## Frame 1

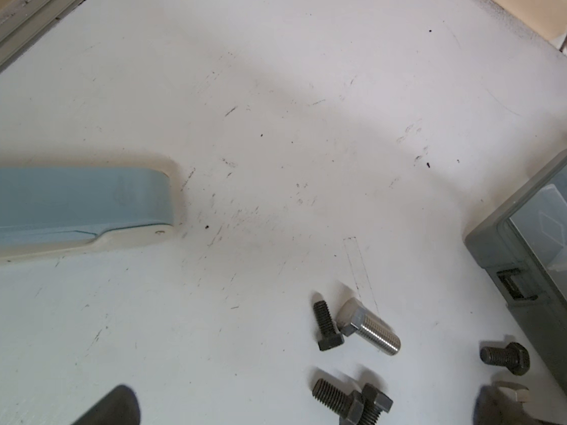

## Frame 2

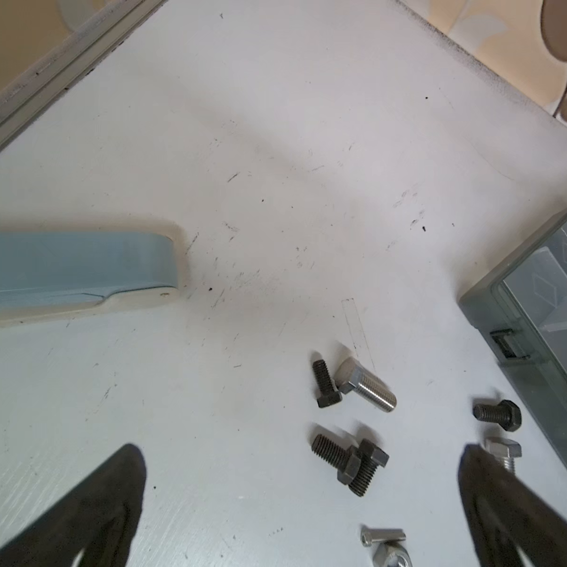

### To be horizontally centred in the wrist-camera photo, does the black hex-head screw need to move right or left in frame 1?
Left

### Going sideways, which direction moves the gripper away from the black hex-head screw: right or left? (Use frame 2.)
Left

